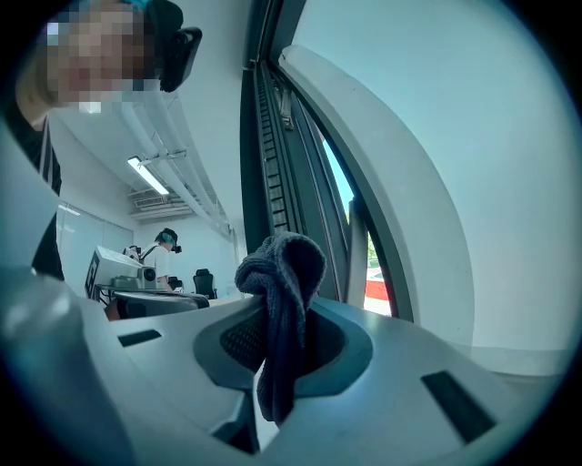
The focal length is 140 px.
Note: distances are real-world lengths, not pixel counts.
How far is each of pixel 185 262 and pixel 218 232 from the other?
1.332 metres

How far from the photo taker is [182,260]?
2.999 metres

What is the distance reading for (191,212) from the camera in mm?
3174

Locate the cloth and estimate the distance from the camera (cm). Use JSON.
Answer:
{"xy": [283, 273], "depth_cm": 7.7}

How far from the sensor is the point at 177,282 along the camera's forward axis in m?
2.772

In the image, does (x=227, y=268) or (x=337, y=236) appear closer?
(x=337, y=236)

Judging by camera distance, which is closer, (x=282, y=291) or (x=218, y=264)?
(x=282, y=291)

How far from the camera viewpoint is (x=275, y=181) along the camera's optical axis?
0.155 meters

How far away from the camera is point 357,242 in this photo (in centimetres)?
17.1

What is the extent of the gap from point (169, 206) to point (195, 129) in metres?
3.425

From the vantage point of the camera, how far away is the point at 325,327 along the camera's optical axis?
0.235ft

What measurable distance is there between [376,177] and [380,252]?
0.105 metres

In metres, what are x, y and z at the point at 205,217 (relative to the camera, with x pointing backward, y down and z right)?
(-2.134, -0.213, -1.434)

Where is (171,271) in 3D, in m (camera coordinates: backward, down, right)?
(-2.858, 1.102, -3.097)

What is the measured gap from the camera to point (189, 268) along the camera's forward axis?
300.5 cm

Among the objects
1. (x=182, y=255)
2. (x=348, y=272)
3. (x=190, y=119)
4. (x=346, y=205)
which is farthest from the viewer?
(x=182, y=255)

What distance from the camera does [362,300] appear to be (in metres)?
0.152

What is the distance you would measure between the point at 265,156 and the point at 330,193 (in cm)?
11.3
